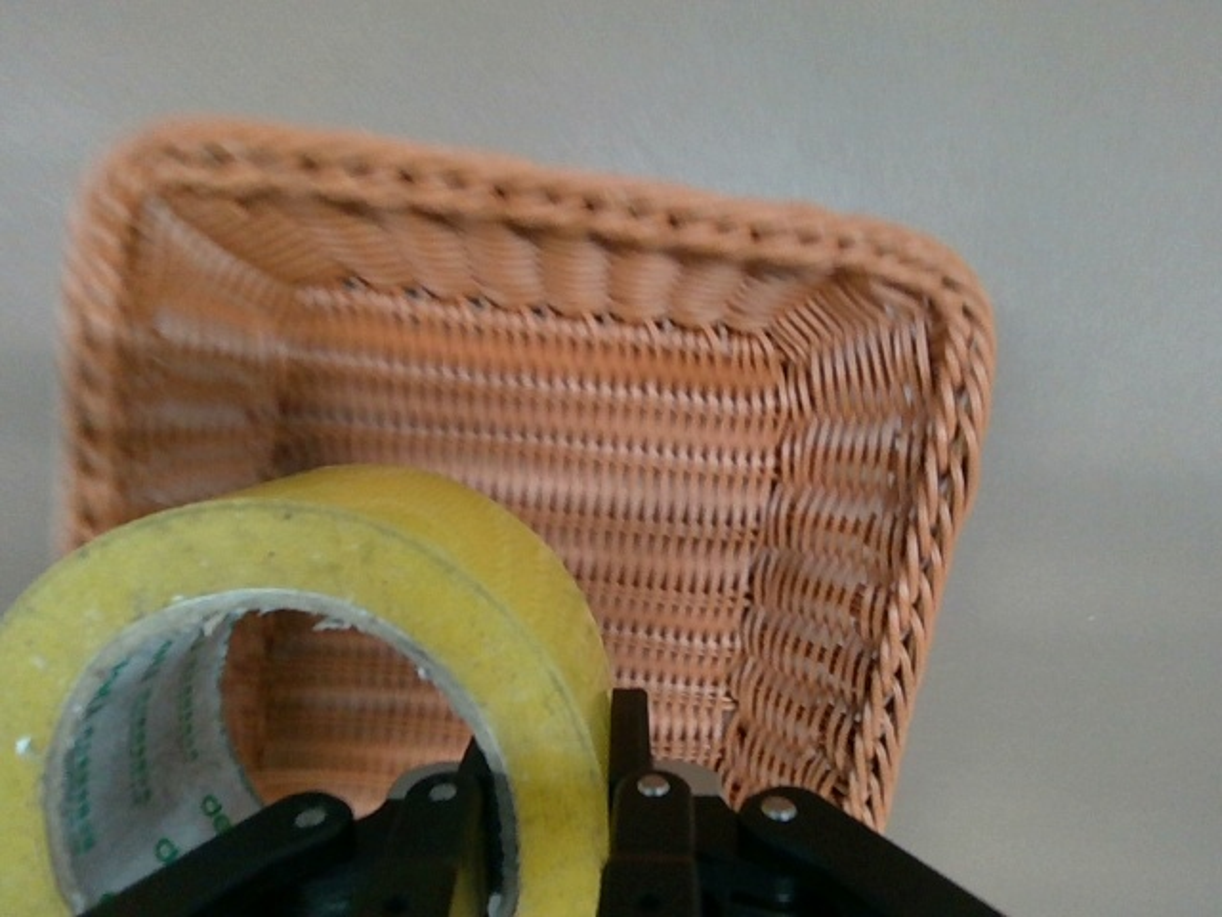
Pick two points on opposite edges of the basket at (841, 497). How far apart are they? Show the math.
True size ≈ 23.8 cm
Opposite edges: (66, 374), (958, 538)
Size in the image = √((958 - 66)² + (538 - 374)²) = 907 px
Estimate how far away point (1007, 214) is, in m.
0.257
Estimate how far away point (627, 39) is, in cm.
23.6
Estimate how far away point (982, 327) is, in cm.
19.2
